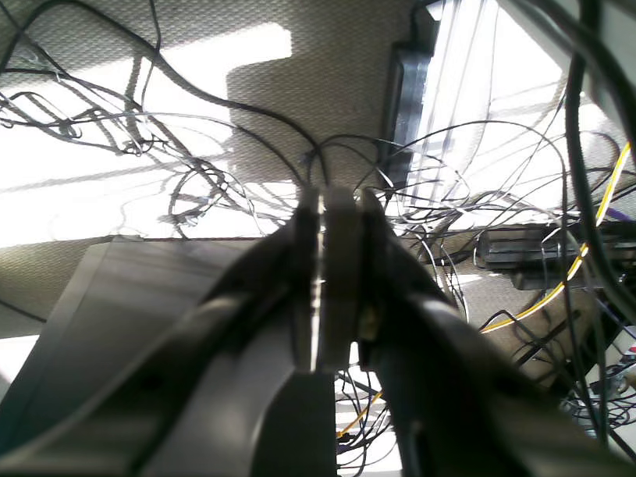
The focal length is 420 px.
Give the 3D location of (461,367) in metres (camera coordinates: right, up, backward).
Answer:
(0.023, -0.020, -0.066)

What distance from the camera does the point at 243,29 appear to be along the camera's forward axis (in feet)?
1.904

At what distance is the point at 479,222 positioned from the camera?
2.558 ft

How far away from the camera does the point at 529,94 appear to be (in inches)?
24.20

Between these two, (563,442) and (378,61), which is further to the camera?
(378,61)

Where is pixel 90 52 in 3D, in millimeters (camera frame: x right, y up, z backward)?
(-320, 261, -610)

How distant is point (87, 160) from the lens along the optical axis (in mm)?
725

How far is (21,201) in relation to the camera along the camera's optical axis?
2.586 feet

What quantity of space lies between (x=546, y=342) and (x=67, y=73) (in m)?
1.099

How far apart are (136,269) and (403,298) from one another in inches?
29.62

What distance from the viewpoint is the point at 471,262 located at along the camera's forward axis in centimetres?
84.5

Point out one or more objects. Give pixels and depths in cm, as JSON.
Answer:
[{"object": "carpeted floor", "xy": [322, 9], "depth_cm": 55.8}]

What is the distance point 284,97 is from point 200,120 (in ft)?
0.456

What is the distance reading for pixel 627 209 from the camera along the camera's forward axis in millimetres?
779

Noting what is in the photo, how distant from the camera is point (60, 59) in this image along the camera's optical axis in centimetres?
61.7

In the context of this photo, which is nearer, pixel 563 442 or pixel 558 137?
pixel 563 442

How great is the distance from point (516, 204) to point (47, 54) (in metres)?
0.777

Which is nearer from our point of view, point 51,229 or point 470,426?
point 470,426
